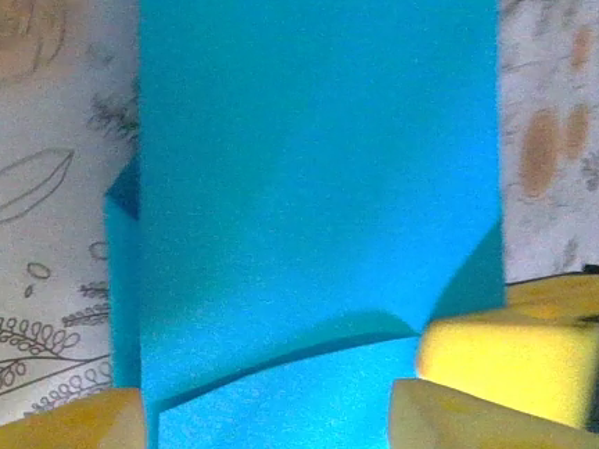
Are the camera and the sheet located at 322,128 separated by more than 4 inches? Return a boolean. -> true
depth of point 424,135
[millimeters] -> 143 millimeters
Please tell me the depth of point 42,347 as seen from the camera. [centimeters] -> 9.7 centimeters
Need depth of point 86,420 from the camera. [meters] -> 0.076 meters
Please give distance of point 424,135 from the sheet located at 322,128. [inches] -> 1.3 inches
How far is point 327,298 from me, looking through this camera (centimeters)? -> 13.0 centimeters
